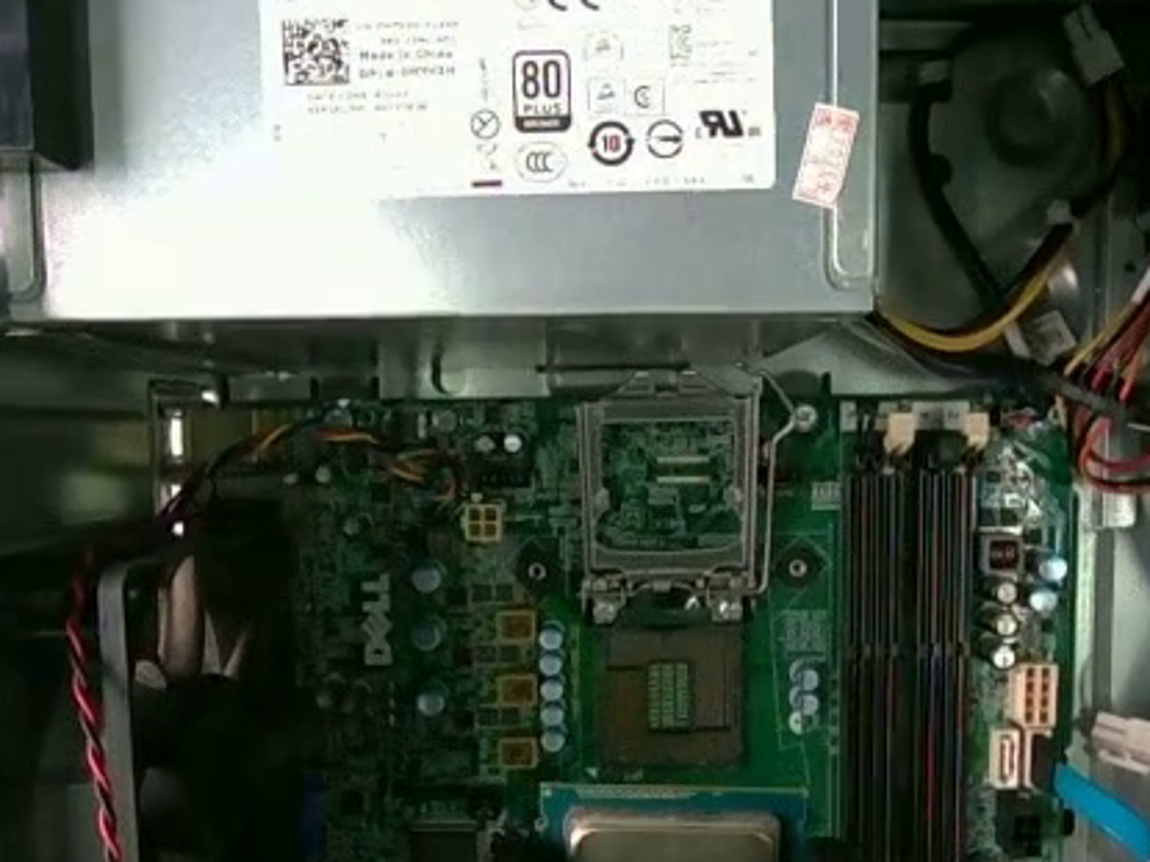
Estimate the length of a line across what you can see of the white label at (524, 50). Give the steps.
Real size ~ 7.7 cm
Edges: (265, 57), (772, 45)
Size in pixels = sqrt((772 - 265)**2 + (57 - 45)**2) = 507 px
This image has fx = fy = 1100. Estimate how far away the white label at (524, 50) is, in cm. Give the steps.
Depth = focal length * real size / size in pixels = 1100 * 7.7 / 507 = 16.7 cm
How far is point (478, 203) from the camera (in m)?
0.17
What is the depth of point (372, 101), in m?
0.17
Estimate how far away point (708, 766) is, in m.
0.32
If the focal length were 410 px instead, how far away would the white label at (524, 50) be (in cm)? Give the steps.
Depth = focal length * real size / size in pixels = 410 * 7.7 / 507 = 6.2 cm
